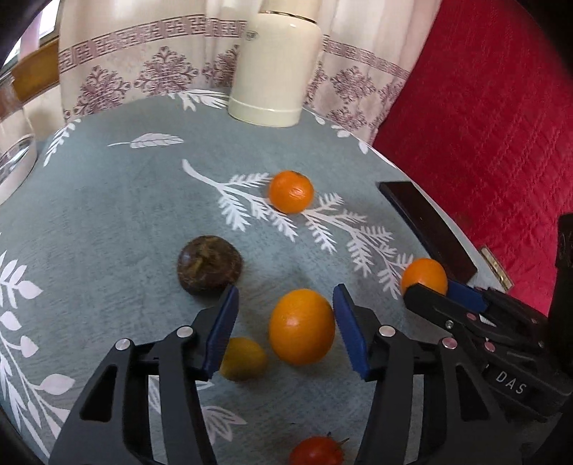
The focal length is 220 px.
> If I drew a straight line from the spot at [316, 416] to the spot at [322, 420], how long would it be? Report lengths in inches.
0.2 inches
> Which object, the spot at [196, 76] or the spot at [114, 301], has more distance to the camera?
the spot at [196, 76]
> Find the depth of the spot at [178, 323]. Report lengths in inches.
4.6 inches
